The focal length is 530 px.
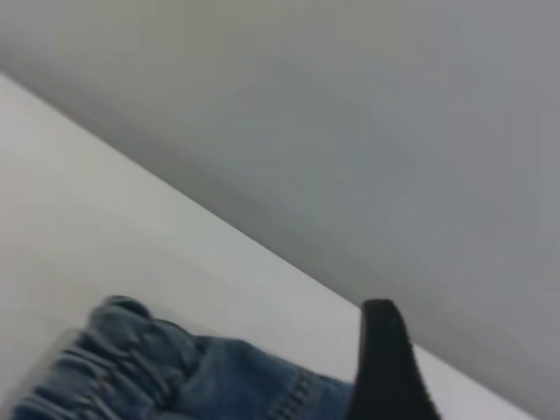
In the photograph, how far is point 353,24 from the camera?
33.5 cm

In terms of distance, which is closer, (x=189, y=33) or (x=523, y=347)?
(x=189, y=33)

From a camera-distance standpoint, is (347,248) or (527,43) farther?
(347,248)

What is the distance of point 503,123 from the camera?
36.0 centimetres

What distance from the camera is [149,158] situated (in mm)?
425

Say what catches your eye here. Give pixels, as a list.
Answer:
- waistband [115,358]

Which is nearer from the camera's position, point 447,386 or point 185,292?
point 185,292

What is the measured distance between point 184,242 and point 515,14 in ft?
0.78

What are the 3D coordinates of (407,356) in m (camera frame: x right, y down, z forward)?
(0.022, 0.026, 0.099)

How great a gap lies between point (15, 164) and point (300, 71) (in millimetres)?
183

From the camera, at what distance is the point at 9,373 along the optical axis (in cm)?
20.9

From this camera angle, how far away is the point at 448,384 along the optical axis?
0.43 meters

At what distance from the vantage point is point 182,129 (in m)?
0.40

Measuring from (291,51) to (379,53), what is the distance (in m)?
0.06

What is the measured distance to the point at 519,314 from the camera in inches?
18.31

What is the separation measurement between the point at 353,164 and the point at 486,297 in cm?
17.3

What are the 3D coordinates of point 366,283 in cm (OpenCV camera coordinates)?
(7.0, 5.9, 47.0)

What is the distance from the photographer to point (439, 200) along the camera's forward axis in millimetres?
405
